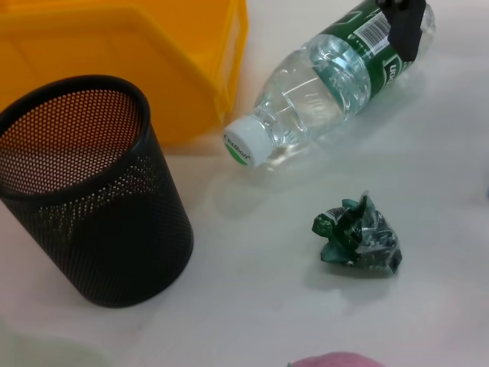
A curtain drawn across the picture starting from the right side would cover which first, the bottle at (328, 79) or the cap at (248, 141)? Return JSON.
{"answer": "the bottle"}

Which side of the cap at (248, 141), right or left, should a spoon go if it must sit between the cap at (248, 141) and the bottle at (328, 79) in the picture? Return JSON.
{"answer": "right"}

